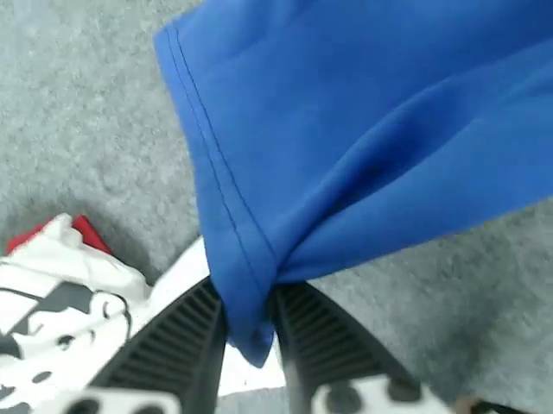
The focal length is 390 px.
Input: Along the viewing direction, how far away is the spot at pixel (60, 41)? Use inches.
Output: Seen from the camera, the spot at pixel (60, 41) lies at a depth of 12.2 inches.
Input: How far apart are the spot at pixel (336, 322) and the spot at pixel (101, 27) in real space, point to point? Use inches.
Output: distance from the spot at pixel (336, 322) to the spot at pixel (101, 27) is roughly 11.9 inches
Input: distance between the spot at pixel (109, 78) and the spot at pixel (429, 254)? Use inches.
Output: The distance from the spot at pixel (109, 78) to the spot at pixel (429, 254) is 10.5 inches.
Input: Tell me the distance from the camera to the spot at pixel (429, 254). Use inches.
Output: The camera is separated from the spot at pixel (429, 254) by 10.0 inches.
